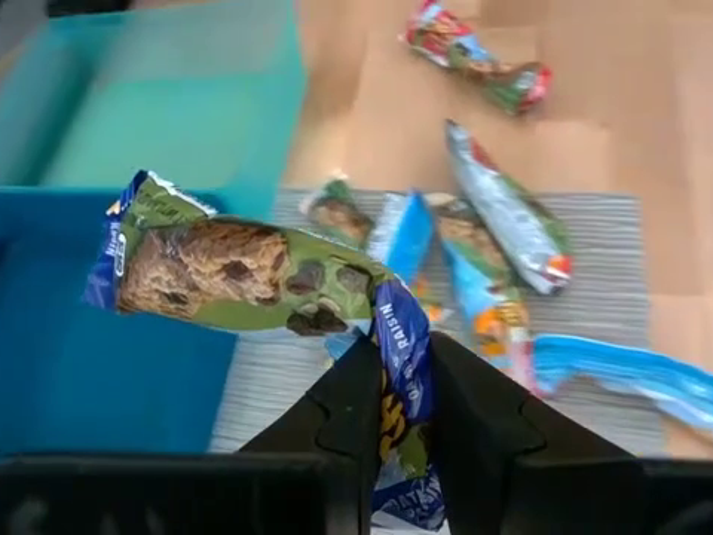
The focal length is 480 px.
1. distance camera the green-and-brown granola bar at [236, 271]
Somewhere near 4.3 in.
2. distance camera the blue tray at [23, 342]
Somewhere near 14.1 in.
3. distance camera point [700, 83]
Somewhere near 13.6 in.
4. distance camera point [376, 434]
Somewhere near 3.1 in.
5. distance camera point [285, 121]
Somewhere near 14.9 in.
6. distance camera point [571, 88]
Somewhere near 14.4 in.
